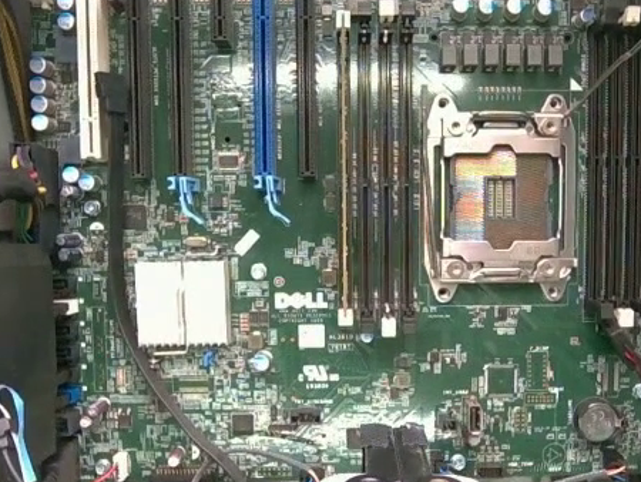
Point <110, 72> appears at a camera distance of 11.4 inches.
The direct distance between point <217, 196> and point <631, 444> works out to 9.9 inches.
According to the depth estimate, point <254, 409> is 11.3 inches from the camera.
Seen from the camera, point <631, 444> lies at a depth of 10.9 inches.
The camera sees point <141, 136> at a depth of 11.1 inches.
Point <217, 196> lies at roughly 11.3 inches from the camera.
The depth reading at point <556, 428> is 11.0 inches.
